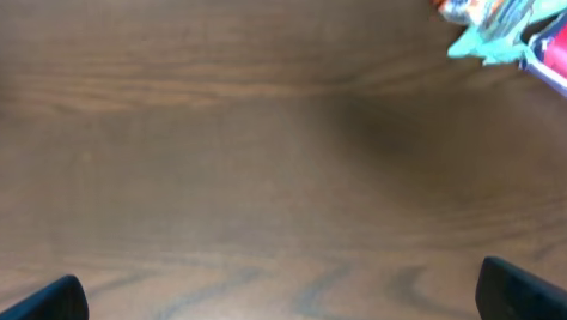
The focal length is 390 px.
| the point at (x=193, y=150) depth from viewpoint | 41.4 cm |
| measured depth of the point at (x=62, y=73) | 45.0 cm |
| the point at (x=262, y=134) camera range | 41.4 cm |
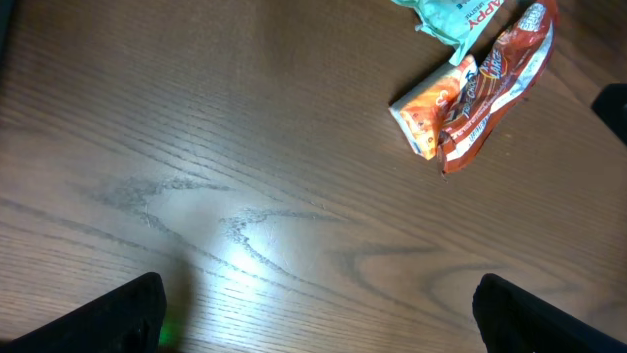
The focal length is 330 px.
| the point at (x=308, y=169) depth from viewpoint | 28.7 cm |
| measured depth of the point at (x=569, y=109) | 30.5 cm |
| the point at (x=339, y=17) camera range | 25.3 cm |
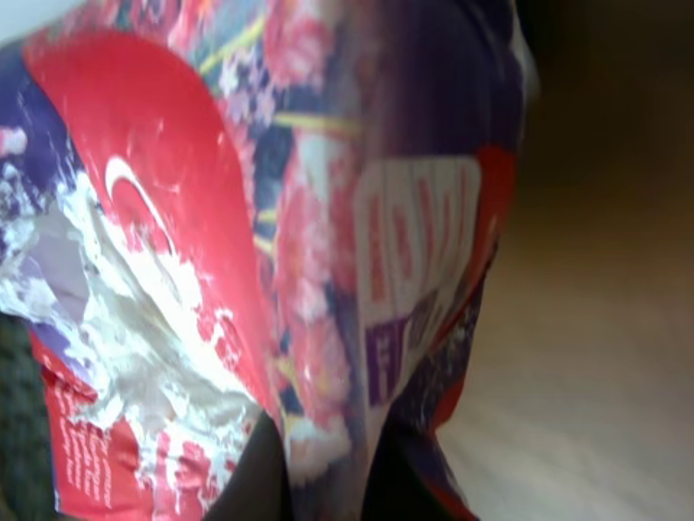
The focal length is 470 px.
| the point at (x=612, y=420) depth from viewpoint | 19.8 cm |
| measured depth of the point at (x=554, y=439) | 21.2 cm |
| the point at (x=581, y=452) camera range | 20.5 cm |
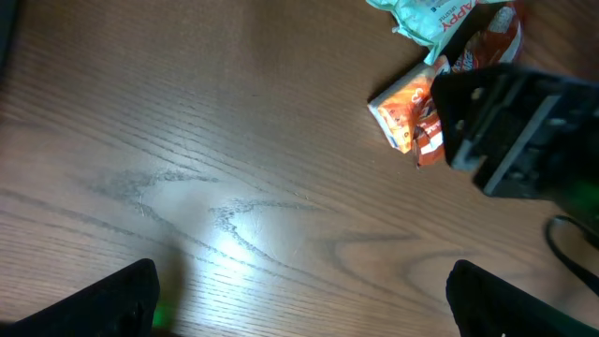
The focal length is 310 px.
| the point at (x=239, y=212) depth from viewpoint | 29.4 cm |
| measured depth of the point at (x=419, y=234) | 33.4 cm |
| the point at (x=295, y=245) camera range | 31.5 cm |
